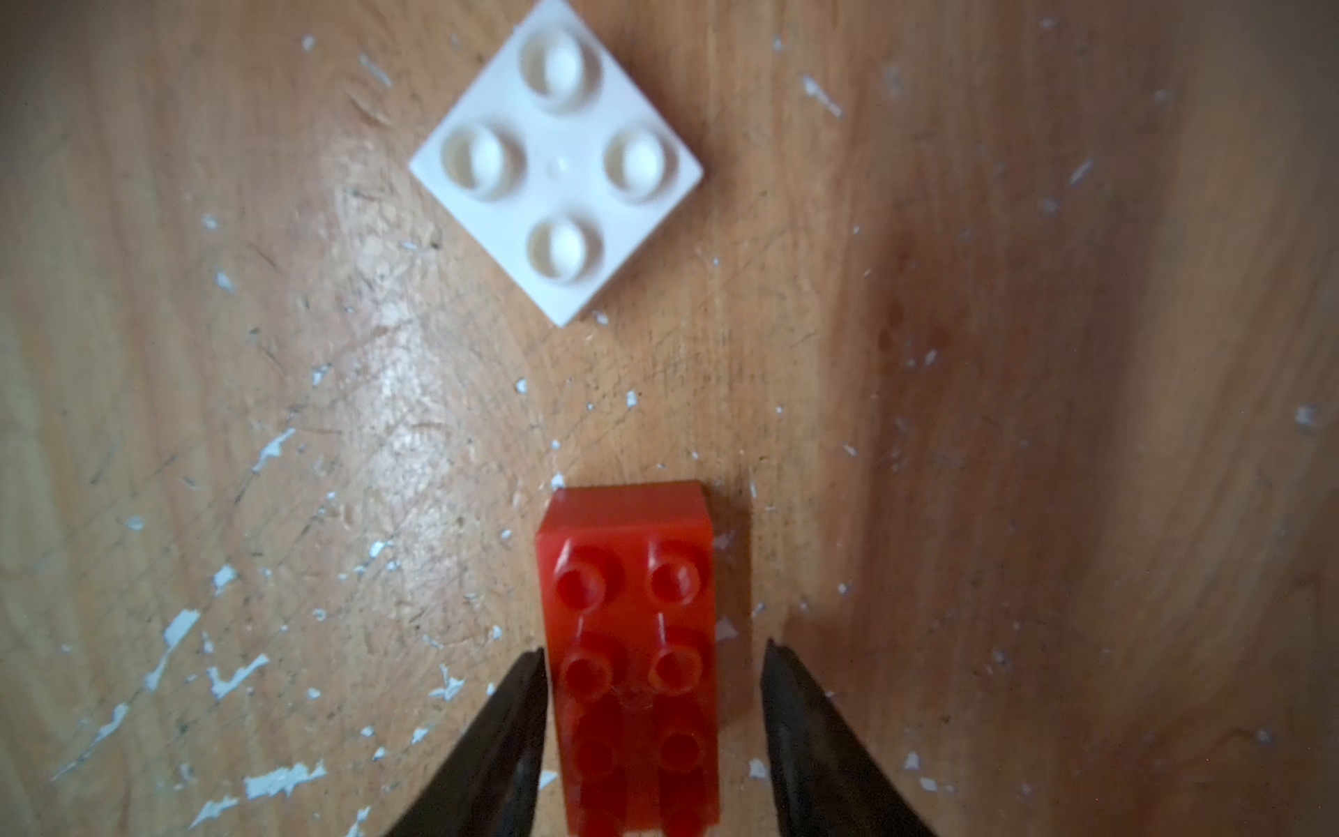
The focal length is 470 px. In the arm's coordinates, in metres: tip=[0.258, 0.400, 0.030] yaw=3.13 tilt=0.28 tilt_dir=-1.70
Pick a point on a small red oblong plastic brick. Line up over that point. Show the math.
Small red oblong plastic brick: pixel (627, 572)
Going straight down, the gripper lands at: (658, 675)
Error right in the image ≈ -0.006 m
Error up in the image ≈ 0.025 m
Image right, in the arm's axes = (cos(yaw), sin(yaw)) = (cos(3.13), sin(3.13)) = (-1.000, 0.012)
Image up, in the arm's axes = (-sin(yaw), cos(yaw)) = (-0.012, -1.000)
Move = error right × image right + error up × image up = -0.006 × (-1.000, 0.012) + 0.025 × (-0.012, -1.000) = (0.006, -0.025) m
Target = tip + move = (0.258, 0.400) + (0.006, -0.025) = (0.264, 0.375) m
Distance to move = √(0.006² + (-0.025)²) = 0.026 m
Already lined up (within 0.02 m)? 0.026 ≥ 0.02, so no
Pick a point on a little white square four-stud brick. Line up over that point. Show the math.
Little white square four-stud brick: pixel (557, 158)
Going straight down, the gripper lands at: (658, 675)
Error right in the image ≈ -0.016 m
Error up in the image ≈ 0.089 m
Image right, in the arm's axes = (cos(yaw), sin(yaw)) = (cos(3.13), sin(3.13)) = (-1.000, 0.012)
Image up, in the arm's axes = (-sin(yaw), cos(yaw)) = (-0.012, -1.000)
Move = error right × image right + error up × image up = -0.016 × (-1.000, 0.012) + 0.089 × (-0.012, -1.000) = (0.015, -0.089) m
Target = tip + move = (0.258, 0.400) + (0.015, -0.089) = (0.273, 0.311) m
Distance to move = √(0.015² + (-0.089)²) = 0.090 m
Already lined up (within 0.02 m)? 0.090 ≥ 0.02, so no
